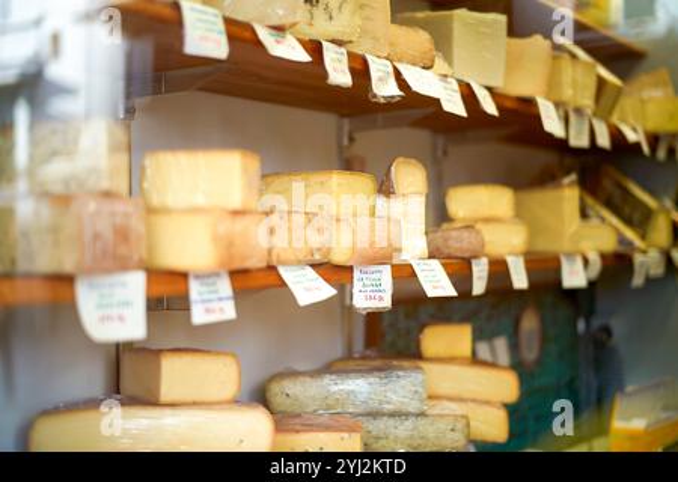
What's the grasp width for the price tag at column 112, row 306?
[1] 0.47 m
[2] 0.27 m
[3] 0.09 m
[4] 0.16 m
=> [3]
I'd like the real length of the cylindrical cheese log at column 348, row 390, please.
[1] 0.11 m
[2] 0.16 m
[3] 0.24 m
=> [3]
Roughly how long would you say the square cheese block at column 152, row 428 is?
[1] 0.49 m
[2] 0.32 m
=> [2]
